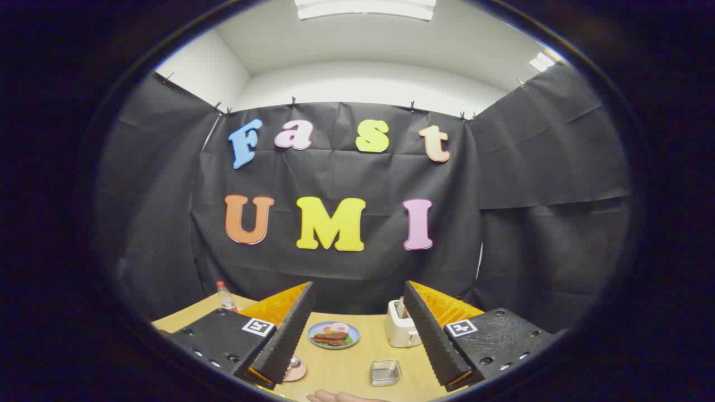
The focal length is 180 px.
Estimate depth: pixel column 416, row 74. Answer: The camera is 1094 mm from pixel column 416, row 74.
Which sits further from the lens, pixel column 293, row 211 or pixel column 437, row 117? Answer: The farther one is pixel column 437, row 117.
I'd like to know the distance between pixel column 293, row 211 and pixel column 437, row 117. Answer: My estimate is 1127 mm.
I want to know how far pixel column 448, row 178 is from the camera. Answer: Looks like 921 mm.
What's the camera depth reading for pixel column 378, row 286? Answer: Around 841 mm.
What's the depth to pixel column 302, row 121? Answer: About 953 mm from the camera.
